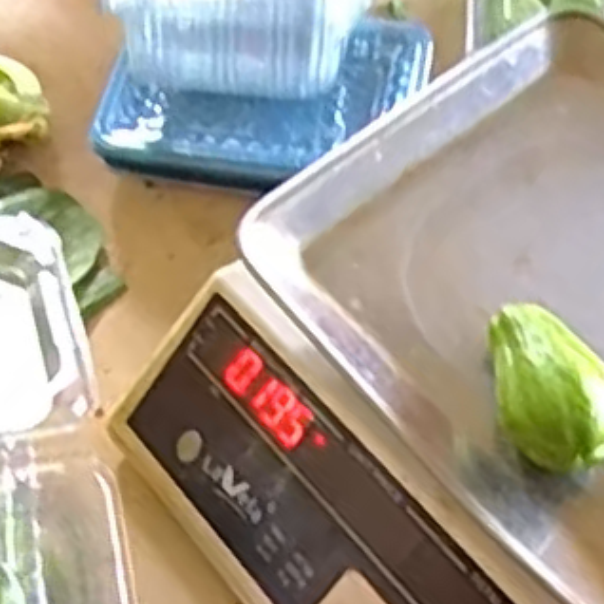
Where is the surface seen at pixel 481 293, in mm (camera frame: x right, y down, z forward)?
(82, -4, 508)

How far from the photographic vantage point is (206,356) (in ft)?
1.757

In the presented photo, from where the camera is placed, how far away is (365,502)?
487 millimetres

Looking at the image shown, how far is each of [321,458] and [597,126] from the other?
0.218 meters

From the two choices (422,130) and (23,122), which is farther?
(23,122)

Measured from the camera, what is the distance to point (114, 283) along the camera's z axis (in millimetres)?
630

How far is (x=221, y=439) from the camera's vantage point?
53.0 centimetres

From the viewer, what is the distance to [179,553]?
552 mm

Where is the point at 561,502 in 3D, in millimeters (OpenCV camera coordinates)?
(105, 81, 460)

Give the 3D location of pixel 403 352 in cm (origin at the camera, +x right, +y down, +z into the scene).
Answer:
(4.5, 2.2, 49.6)

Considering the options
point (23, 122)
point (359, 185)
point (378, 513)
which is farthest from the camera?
point (23, 122)

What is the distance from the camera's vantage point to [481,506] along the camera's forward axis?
1.492ft

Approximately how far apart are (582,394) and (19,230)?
22.4 centimetres

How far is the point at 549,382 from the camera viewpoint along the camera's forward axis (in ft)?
1.437

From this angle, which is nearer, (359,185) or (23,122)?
(359,185)

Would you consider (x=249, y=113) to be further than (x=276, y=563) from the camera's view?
Yes

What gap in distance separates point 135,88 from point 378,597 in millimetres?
342

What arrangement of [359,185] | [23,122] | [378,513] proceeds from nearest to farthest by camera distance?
[378,513]
[359,185]
[23,122]

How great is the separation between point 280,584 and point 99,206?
0.268m

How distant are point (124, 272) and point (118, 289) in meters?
0.012

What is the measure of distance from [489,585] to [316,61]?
0.982 feet

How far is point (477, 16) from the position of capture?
686mm

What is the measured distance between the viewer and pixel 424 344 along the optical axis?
49.6 centimetres
